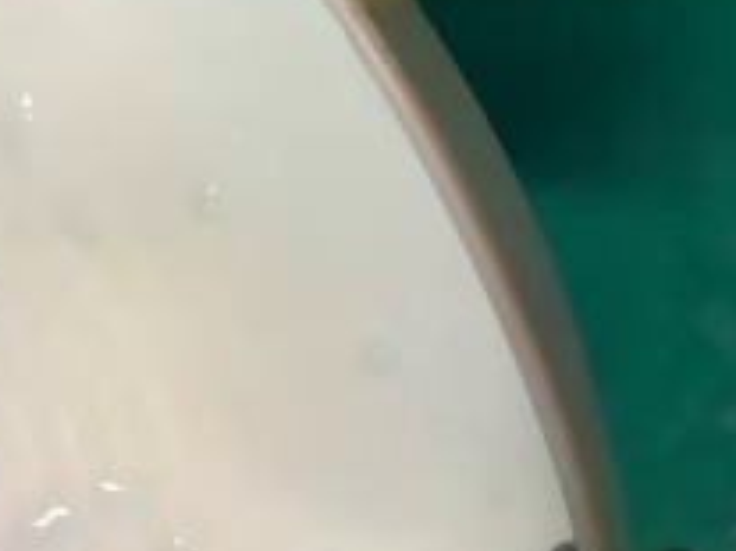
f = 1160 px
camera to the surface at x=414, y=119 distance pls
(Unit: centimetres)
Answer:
9.0 centimetres.
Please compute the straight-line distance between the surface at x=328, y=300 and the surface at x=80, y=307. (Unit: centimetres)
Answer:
2.9 centimetres.
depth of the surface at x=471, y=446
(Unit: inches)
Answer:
3.9 inches.
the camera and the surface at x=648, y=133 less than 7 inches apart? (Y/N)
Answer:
N.
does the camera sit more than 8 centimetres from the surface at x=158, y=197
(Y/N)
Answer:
Y.
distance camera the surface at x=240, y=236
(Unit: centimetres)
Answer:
10.6 centimetres.
